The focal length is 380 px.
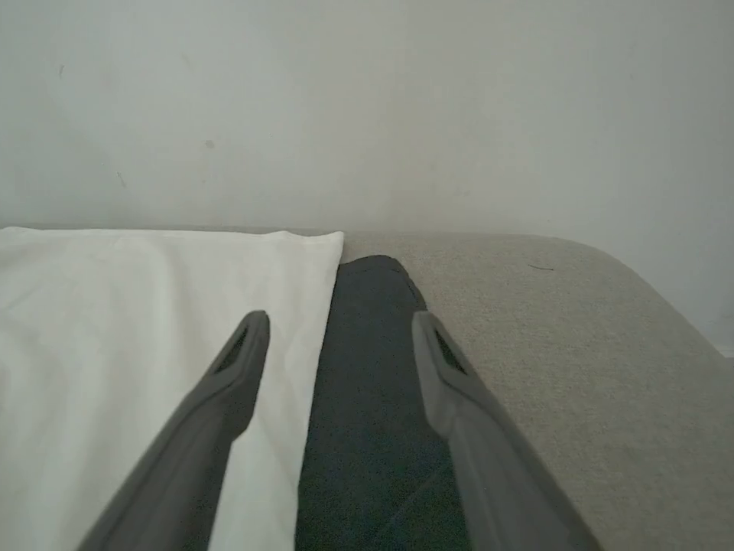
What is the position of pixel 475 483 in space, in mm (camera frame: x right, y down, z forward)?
(19, 36, 66)

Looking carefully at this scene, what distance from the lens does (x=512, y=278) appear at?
12.76 inches

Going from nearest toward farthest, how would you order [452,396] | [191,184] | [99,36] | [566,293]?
[452,396] < [566,293] < [99,36] < [191,184]

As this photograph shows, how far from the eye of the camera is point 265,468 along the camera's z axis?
6.33 inches

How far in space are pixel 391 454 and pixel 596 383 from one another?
143 millimetres

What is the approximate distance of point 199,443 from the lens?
0.231ft

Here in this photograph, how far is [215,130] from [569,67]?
0.399 metres

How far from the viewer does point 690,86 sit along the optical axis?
0.419m

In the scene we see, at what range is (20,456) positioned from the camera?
0.151m

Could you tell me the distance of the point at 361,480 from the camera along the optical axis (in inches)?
6.25

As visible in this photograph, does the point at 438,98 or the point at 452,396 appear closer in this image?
the point at 452,396

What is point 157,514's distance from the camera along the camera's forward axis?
0.057m

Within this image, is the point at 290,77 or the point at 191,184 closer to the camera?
the point at 290,77

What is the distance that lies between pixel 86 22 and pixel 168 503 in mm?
501

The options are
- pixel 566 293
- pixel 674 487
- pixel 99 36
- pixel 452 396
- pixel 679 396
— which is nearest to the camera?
pixel 452 396

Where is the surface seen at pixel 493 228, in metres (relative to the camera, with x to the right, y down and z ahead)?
(0.171, -0.064, 0.527)

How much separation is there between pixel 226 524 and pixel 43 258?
0.889 feet

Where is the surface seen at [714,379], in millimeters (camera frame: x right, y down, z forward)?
(229, 69, 256)

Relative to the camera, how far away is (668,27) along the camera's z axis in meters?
0.384

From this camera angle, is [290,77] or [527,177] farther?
[527,177]

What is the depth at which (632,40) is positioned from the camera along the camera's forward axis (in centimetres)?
39.2

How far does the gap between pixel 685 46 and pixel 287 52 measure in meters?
0.415

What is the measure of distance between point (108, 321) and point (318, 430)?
153 millimetres
